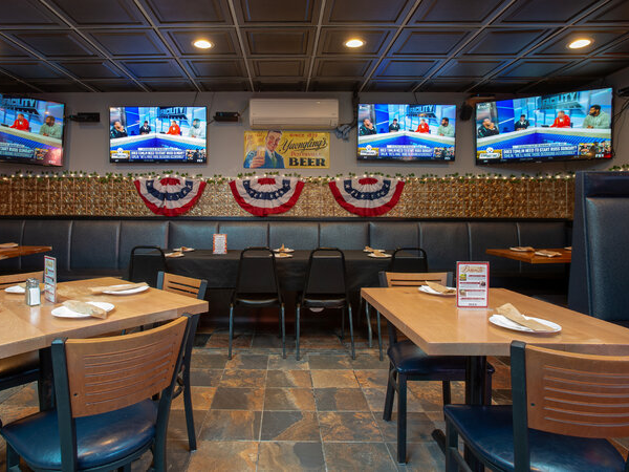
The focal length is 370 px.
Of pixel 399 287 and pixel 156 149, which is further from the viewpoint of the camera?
pixel 156 149

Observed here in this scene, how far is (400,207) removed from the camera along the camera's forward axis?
571 cm

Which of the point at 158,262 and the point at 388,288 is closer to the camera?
the point at 388,288

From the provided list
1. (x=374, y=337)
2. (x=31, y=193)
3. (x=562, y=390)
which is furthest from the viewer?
(x=31, y=193)

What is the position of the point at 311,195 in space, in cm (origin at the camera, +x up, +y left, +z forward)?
(61, 6, 559)

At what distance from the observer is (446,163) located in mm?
5908

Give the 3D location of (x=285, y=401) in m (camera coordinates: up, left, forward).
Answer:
(-1.10, 0.20, 2.42)

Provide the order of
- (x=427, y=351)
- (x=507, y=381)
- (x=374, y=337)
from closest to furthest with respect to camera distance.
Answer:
1. (x=427, y=351)
2. (x=507, y=381)
3. (x=374, y=337)

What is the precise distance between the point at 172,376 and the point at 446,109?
220 inches

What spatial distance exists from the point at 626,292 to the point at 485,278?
4.96 ft

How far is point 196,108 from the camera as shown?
537 centimetres

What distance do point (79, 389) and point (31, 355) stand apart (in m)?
1.11

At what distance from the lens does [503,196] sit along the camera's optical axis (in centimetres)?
586

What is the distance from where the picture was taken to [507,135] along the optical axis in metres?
5.59

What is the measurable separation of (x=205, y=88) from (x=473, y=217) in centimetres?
441

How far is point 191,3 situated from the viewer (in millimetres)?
3213

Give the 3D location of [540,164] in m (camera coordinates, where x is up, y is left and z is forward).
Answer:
(1.10, -3.41, 5.98)

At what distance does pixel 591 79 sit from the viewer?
216 inches

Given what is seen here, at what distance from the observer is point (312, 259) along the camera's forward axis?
3212 mm

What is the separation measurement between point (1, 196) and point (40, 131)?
3.96 ft

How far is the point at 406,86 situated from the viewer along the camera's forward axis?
5.52 meters

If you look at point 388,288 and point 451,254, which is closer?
point 388,288

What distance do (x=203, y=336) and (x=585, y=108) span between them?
562 cm
